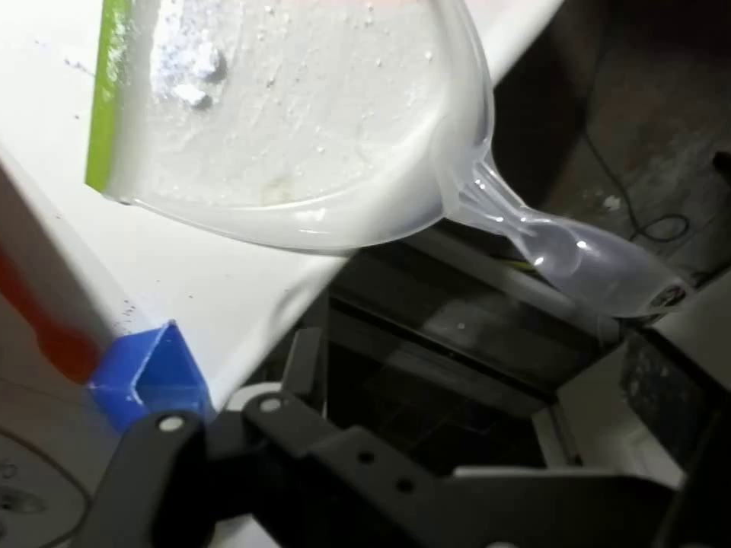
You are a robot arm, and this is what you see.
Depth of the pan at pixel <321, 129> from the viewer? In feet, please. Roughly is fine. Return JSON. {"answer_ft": 1}
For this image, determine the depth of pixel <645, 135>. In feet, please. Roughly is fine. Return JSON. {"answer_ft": 4}
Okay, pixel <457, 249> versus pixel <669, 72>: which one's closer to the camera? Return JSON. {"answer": "pixel <669, 72>"}
